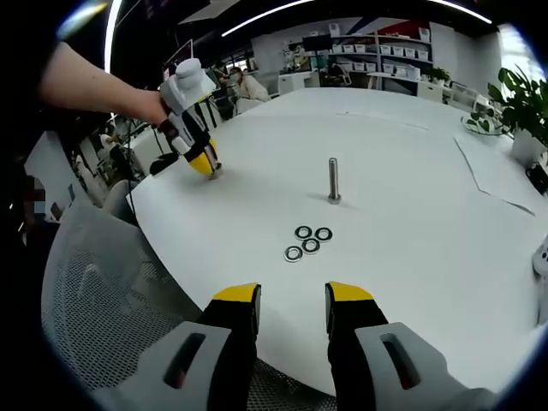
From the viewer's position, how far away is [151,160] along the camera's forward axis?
171.5cm

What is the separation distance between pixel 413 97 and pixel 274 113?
79.0 centimetres

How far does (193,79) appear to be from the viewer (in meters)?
0.19

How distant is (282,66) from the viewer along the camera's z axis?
375.7 centimetres

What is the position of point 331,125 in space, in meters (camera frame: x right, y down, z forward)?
(0.121, -0.208, 0.431)

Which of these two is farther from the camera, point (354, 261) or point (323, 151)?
point (323, 151)

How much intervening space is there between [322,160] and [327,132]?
0.442 ft

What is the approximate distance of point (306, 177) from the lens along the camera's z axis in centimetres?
28.1

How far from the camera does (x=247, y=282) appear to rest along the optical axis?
0.564 feet

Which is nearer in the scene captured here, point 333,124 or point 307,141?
point 307,141

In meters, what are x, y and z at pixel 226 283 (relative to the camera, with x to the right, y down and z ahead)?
(-0.063, 0.084, 0.173)

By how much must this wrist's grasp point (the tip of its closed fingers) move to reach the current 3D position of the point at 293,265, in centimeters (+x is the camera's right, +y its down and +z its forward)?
(-0.3, 0.6, 5.1)

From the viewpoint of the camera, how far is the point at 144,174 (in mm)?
1729

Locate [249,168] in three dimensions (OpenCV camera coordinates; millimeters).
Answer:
(-69, -71, 341)

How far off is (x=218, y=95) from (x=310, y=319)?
9.567 ft

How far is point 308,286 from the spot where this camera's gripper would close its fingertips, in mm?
38

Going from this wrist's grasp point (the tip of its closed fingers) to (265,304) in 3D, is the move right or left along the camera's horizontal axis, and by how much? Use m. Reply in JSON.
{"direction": "left", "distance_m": 0.030}

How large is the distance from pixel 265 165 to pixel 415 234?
275 mm

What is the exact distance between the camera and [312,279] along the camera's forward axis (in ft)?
0.53

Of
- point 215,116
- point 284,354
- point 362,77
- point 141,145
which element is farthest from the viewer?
point 362,77

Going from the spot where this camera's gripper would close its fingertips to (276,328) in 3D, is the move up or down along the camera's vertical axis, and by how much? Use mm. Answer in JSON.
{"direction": "down", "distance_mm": 53}

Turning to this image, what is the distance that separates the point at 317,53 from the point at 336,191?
13.266 feet

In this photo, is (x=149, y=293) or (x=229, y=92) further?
(x=229, y=92)

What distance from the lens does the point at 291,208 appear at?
9.38 inches

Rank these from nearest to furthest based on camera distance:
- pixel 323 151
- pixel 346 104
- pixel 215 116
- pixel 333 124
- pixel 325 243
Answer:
pixel 325 243 → pixel 323 151 → pixel 333 124 → pixel 346 104 → pixel 215 116

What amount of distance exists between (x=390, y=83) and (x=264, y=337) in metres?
4.98

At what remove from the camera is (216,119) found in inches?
84.93
